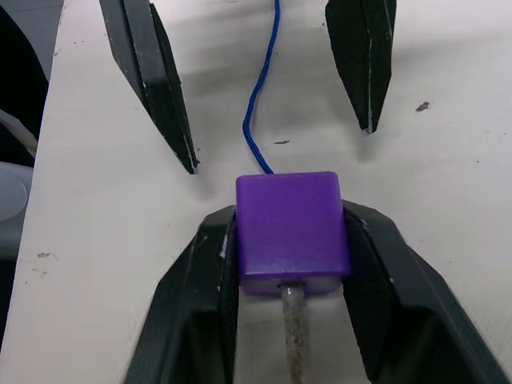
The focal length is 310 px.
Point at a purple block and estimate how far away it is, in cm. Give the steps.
Position in the image: (291, 232)
Opposite edges: (238, 236), (345, 231)
Span in the image = √((345 − 238)² + (236 − 231)²) = 107 px
Actual span ≈ 2.8 cm
Distance = focal length × actual span ÷ span in the image = 310 × 2.8 ÷ 107 = 8.1 cm
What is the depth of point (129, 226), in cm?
11.2
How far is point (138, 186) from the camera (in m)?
0.12
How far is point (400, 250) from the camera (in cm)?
6.6
